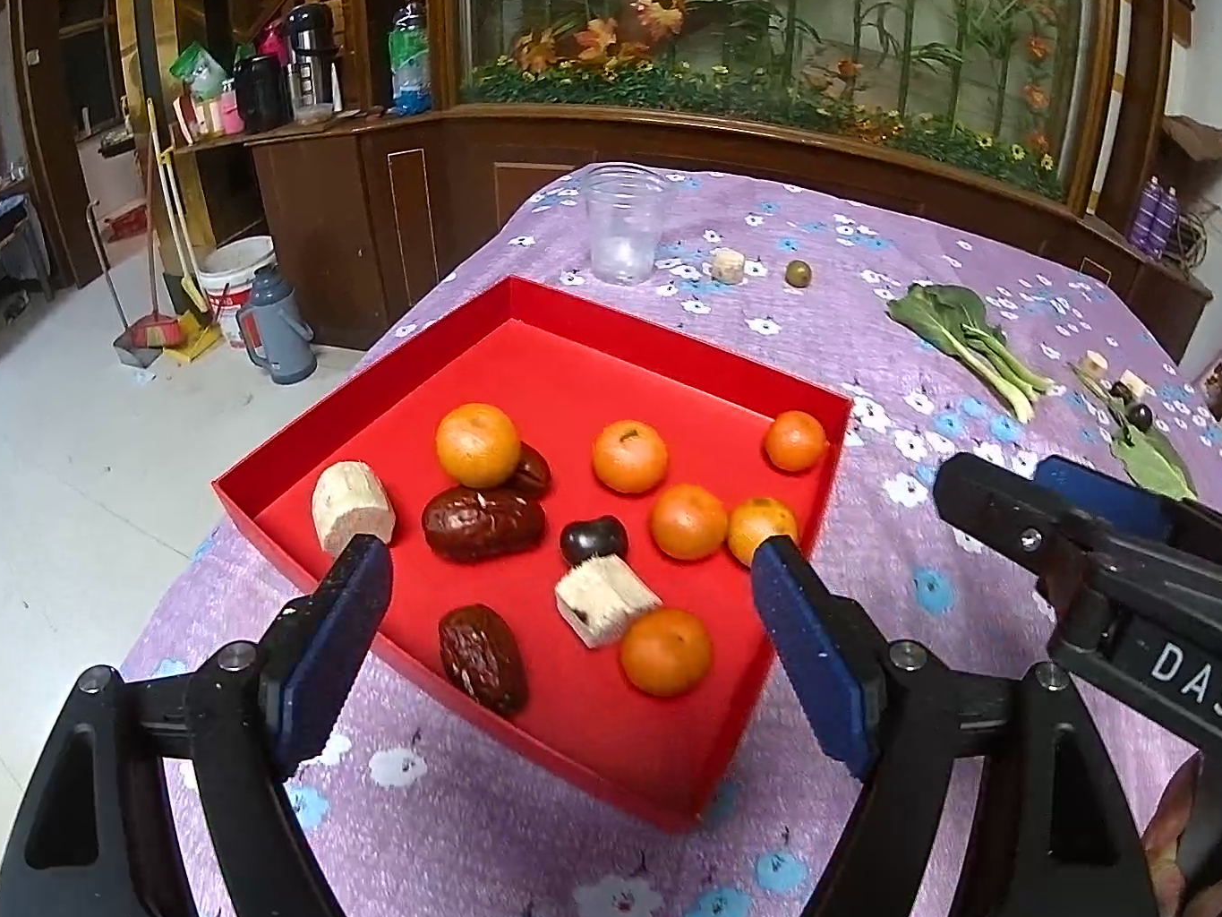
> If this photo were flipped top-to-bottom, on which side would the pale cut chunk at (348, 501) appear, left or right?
left
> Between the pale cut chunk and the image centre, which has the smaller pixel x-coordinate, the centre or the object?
the object
